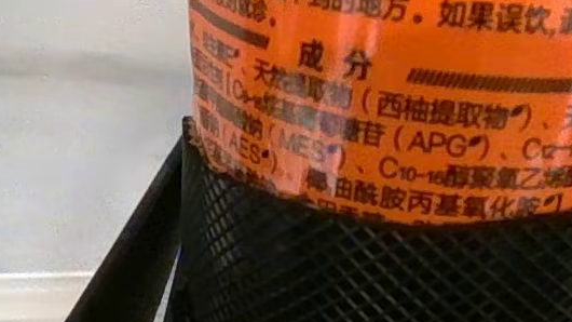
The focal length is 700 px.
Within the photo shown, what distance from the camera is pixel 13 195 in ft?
1.60

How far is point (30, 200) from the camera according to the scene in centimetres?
49.5

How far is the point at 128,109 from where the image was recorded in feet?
1.51

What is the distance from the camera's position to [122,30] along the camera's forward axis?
1.407ft

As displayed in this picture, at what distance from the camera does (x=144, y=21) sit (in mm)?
429

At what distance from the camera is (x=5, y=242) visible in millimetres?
522

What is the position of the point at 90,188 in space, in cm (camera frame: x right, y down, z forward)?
(-13.7, 1.9, 49.5)

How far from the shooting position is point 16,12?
0.40 metres

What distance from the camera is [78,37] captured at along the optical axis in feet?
1.39

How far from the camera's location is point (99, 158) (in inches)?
18.83
